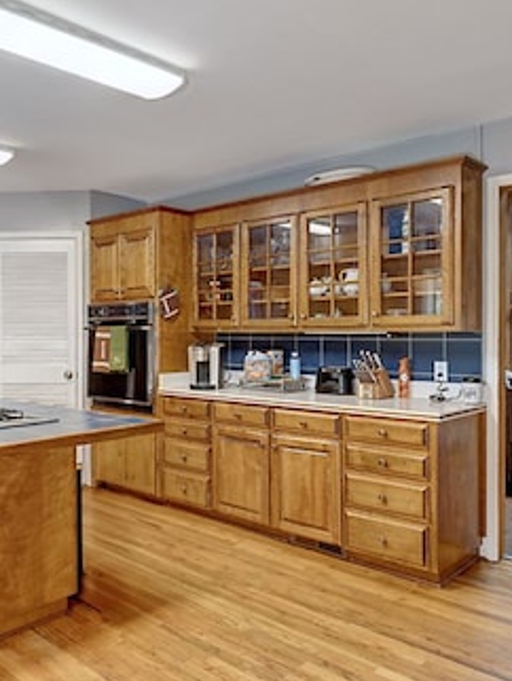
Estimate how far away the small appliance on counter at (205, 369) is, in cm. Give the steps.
Edge pixels: (205, 344), (205, 389)
Real span ≈ 33.7 cm
Span in the image = 389 - 344 = 45 px
Focal length ≈ 630 px
Depth = focal length × real span / span in the image = 630 × 33.7 / 45 = 471.8 cm
